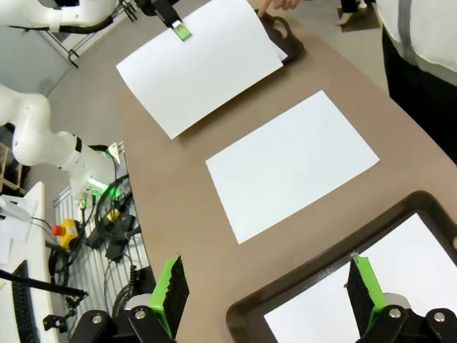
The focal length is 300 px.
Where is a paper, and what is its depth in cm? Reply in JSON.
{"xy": [309, 150], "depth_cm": 56.5}
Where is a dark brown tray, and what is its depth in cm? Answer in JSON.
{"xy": [256, 342], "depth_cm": 43.4}
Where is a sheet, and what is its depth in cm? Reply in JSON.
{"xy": [312, 327], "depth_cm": 41.8}
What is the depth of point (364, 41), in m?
1.83
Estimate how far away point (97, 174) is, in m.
0.85
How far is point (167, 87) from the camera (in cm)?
57.3
